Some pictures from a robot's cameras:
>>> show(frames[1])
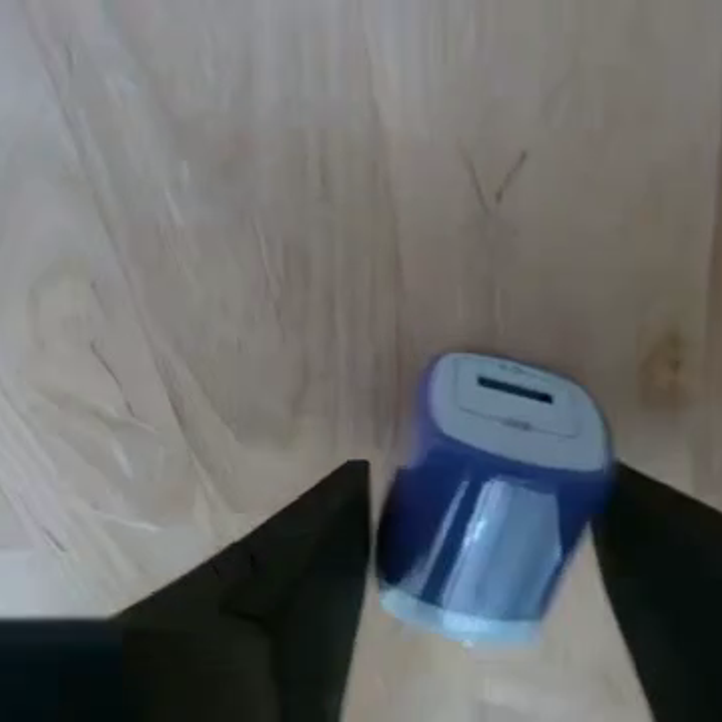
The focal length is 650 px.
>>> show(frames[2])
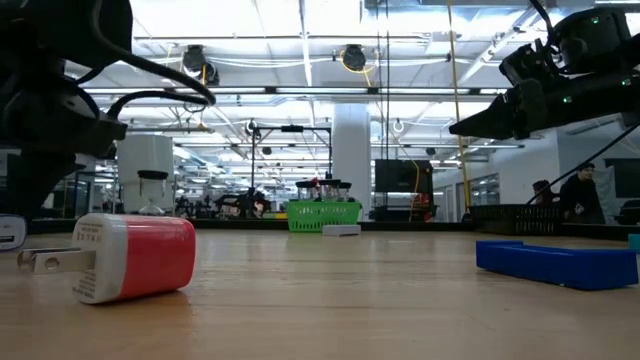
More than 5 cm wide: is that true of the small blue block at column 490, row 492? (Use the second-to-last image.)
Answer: no
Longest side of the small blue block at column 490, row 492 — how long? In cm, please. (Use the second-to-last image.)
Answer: 4.3 cm
